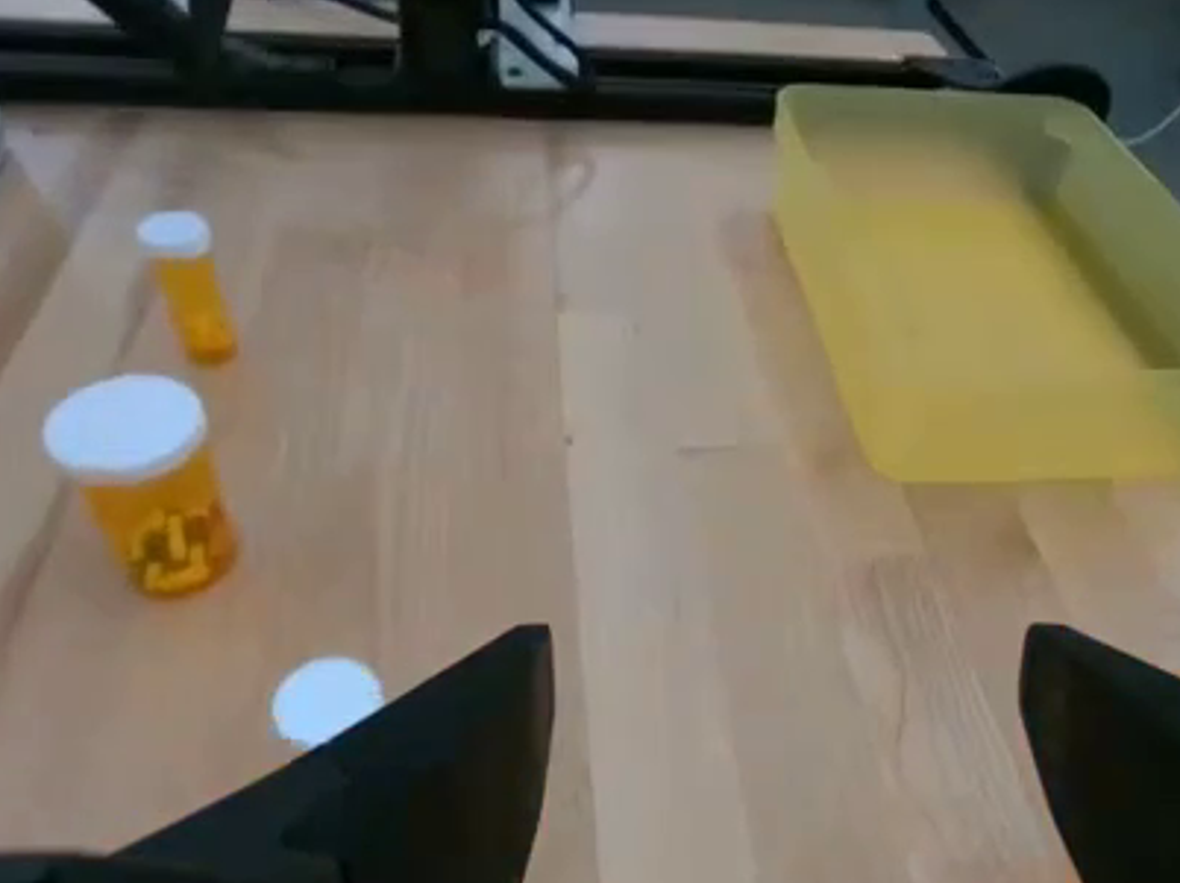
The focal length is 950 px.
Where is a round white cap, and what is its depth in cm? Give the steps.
Position in the image: (124, 429)
Opposite edges: (45, 429), (204, 429)
Apparent span = 204 - 45 = 159 px
True span: about 4.6 cm
Depth = focal length * true span / apparent span = 950 * 4.6 / 159 = 27.5 cm
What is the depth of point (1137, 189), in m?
0.490
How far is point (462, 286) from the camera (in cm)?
47.2
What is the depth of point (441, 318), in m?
0.451
